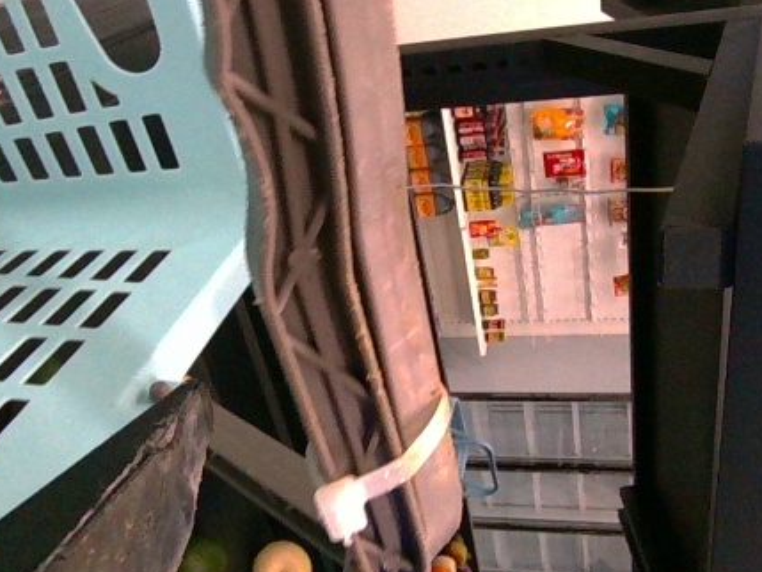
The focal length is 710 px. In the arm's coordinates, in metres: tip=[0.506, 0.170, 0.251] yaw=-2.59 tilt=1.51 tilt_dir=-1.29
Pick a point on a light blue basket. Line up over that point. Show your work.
Light blue basket: pixel (23, 182)
Spot straight below the gripper: (354, 423)
Gap right in the picture ≈ 0.076 m, after correcting for the viewing angle (in raw pixels, the point is left of the landing spot)
Gap up in the picture ≈ 0.188 m
Picture right, in the arm's axes = (cos(yaw), sin(yaw)) = (cos(-2.59), sin(-2.59)) = (-0.852, -0.524)
Picture up, in the arm's axes = (-sin(yaw), cos(yaw)) = (0.524, -0.852)
Move = gap right × picture right + gap up × picture up = 0.076 × (-0.852, -0.524) + 0.188 × (0.524, -0.852) = (0.034, -0.200) m
Goal = tip + move = (0.506, 0.170) + (0.034, -0.200) = (0.540, -0.030) m
Distance to move = √(0.034² + (-0.200)²) = 0.203 m
Lined up already (within 0.02 m)? 0.203 ≥ 0.02, so no
